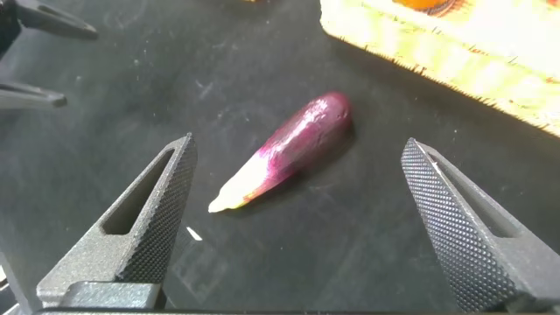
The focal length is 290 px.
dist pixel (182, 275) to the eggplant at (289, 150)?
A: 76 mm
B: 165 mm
B
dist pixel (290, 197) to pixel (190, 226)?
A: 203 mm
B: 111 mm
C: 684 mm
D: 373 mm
B
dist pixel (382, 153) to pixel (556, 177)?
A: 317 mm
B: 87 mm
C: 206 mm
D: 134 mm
D
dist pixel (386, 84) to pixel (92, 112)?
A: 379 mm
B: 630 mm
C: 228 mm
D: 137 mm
A
